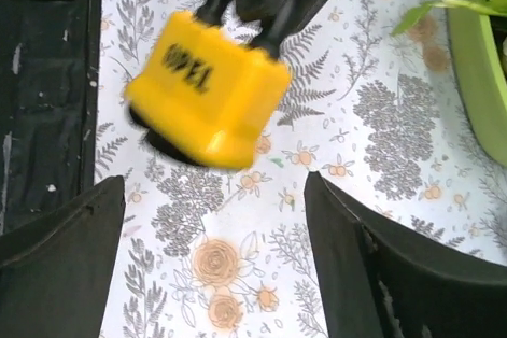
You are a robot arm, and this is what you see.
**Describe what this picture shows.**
A blurry yellow object with dark lettering is near dark gripper parts above a white floral tablecloth, with a green container at the right and a black object at the left.

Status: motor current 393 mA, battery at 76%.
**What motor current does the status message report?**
393 mA

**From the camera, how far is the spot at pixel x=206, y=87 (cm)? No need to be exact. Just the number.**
12

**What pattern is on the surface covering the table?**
It has a botanical print of flowers, ferns and leafy sprigs on a white background.

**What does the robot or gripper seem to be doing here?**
Handling a yellow block-like object

